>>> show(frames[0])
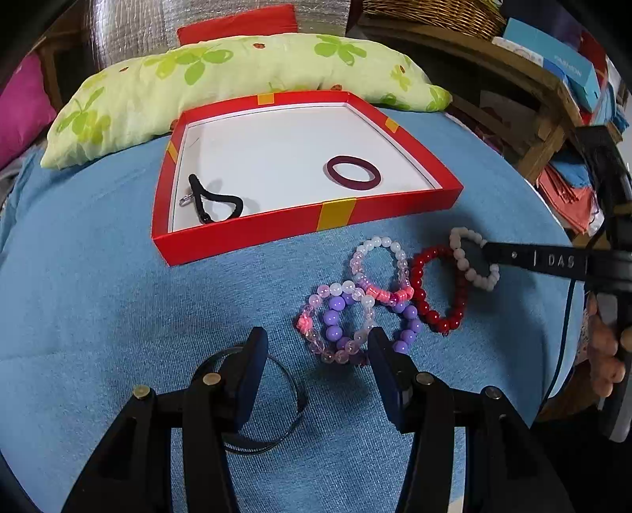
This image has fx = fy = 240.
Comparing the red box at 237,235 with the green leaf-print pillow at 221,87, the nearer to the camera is the red box.
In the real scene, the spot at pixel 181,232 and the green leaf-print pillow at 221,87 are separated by twenty-seven centimetres, point to point.
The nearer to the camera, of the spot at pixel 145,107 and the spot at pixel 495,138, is the spot at pixel 145,107.
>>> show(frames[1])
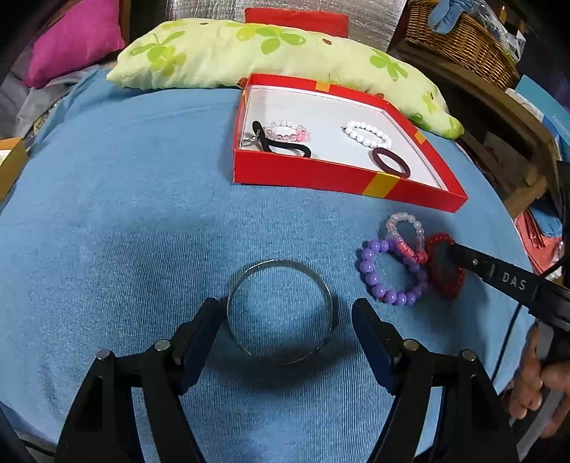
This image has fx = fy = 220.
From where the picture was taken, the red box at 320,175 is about sixteen centimetres away.
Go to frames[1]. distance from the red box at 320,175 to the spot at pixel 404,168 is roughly fourteen centimetres
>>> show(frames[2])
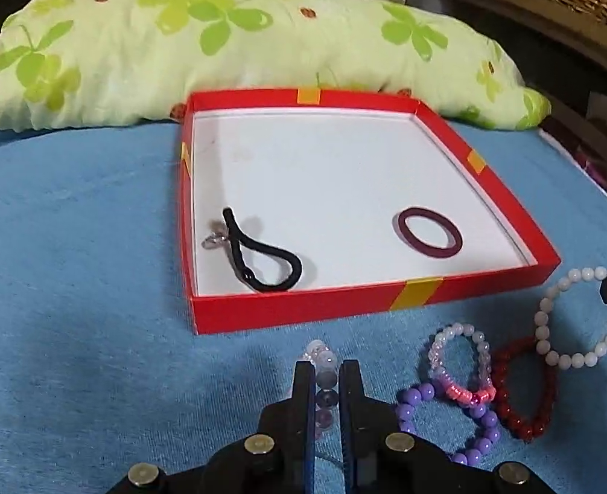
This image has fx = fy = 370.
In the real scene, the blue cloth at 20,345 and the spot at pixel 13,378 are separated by two centimetres, point to point.
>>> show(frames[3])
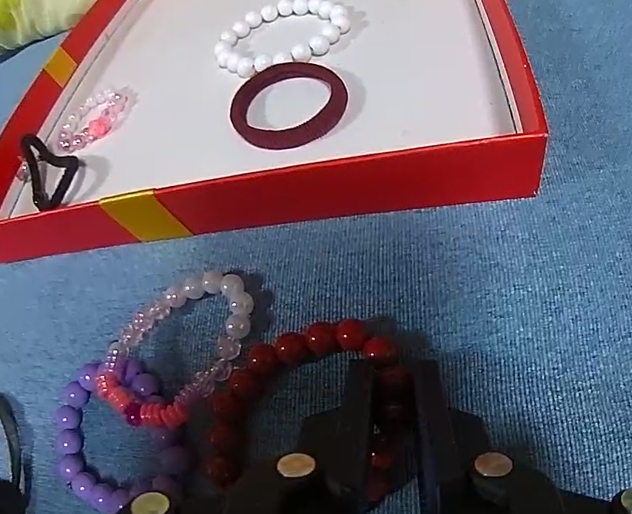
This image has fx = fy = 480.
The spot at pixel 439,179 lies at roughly fourteen centimetres from the camera.
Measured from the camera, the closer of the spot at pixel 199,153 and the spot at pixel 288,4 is the spot at pixel 199,153.
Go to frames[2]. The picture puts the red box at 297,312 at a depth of nineteen centimetres.
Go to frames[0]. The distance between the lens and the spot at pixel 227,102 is twenty-seven centimetres.
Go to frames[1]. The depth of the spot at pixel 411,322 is thirteen centimetres.
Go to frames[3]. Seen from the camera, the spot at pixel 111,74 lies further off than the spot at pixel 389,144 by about ten centimetres.
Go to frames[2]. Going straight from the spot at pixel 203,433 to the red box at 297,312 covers eight centimetres.
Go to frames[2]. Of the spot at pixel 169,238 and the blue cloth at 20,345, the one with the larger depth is the spot at pixel 169,238.
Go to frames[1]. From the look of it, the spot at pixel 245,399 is ten centimetres from the camera.
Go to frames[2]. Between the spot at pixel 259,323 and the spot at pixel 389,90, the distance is thirty-two centimetres.
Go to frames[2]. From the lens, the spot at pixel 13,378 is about fifteen centimetres away.
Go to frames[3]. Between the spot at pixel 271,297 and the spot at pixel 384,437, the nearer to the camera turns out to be the spot at pixel 384,437.
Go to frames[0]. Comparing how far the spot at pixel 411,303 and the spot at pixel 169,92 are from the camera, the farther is the spot at pixel 169,92.
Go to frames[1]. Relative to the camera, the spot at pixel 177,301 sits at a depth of eleven centimetres.
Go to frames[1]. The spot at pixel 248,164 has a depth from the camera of fifteen centimetres.
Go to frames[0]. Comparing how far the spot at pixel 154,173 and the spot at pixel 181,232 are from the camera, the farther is the spot at pixel 154,173.
